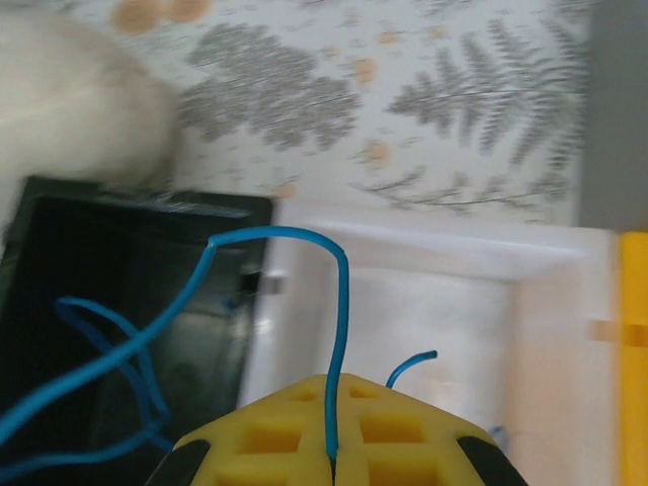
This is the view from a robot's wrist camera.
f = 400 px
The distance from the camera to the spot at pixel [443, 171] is 22.8 centimeters.
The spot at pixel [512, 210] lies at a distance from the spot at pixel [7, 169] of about 24.7 centimeters.
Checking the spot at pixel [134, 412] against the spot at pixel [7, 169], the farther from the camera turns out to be the spot at pixel [134, 412].
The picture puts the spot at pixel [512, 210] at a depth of 21.8 centimeters.
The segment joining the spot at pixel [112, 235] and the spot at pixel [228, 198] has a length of 9.4 centimeters.
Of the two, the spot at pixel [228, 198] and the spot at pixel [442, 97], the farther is the spot at pixel [442, 97].
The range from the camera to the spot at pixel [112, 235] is 21.2 centimeters.
